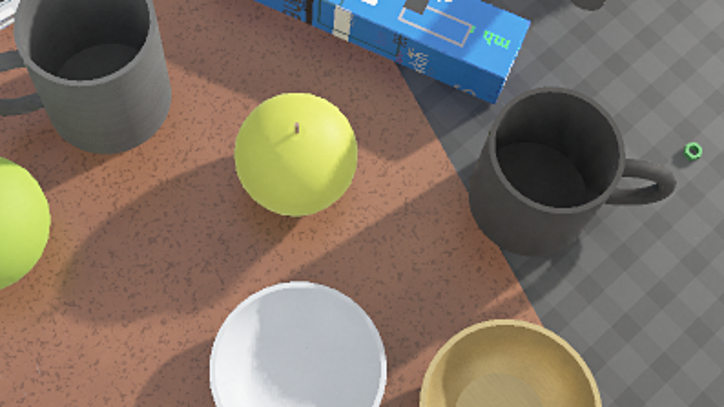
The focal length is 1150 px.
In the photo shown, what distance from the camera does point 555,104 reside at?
0.636m

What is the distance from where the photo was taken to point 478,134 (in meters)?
0.694

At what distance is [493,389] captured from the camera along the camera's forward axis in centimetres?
63.7

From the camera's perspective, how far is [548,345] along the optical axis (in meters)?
0.624

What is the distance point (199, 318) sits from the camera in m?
0.644

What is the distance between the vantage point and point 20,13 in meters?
0.597

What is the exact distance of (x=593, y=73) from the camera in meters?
0.713
